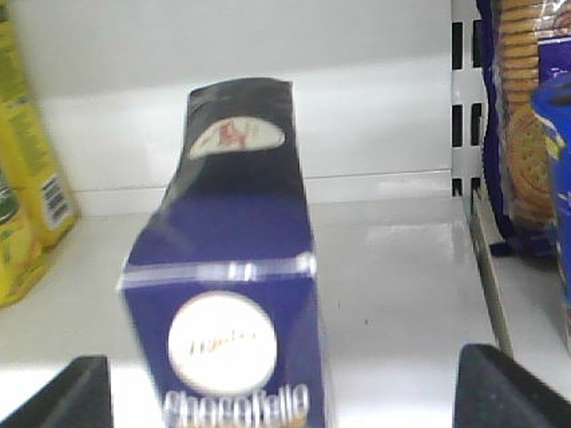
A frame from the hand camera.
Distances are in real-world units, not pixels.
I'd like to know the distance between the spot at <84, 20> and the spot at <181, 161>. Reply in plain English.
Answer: Straight line: 259 mm.
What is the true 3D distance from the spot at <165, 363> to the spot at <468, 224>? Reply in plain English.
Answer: They're about 288 mm apart.
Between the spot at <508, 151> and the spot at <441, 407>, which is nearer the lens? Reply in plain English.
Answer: The spot at <441, 407> is nearer the lens.
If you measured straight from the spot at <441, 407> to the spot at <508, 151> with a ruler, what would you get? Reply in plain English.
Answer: 136 mm
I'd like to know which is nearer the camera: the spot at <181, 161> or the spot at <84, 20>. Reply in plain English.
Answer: The spot at <181, 161> is the nearer one.
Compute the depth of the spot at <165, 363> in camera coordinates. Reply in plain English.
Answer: The depth is 143 mm.
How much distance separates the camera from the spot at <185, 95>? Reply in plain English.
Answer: 428 mm or so.
